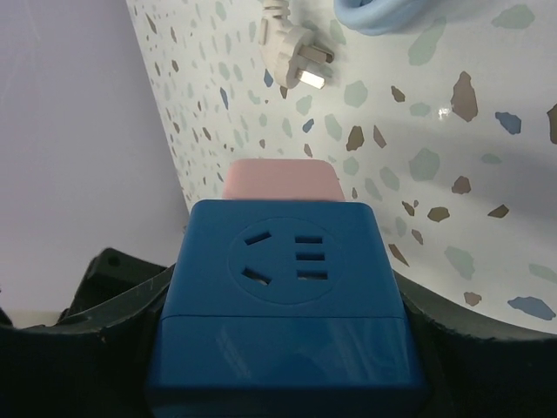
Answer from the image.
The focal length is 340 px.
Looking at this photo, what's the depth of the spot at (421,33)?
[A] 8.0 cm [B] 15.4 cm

[B] 15.4 cm

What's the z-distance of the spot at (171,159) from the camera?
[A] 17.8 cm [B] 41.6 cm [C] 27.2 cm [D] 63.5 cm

[D] 63.5 cm

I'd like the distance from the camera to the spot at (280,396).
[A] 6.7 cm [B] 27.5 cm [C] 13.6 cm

[A] 6.7 cm

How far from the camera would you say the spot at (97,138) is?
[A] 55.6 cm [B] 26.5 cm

[A] 55.6 cm

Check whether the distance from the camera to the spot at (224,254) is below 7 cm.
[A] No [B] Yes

[A] No

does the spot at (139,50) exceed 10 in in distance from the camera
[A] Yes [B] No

[A] Yes

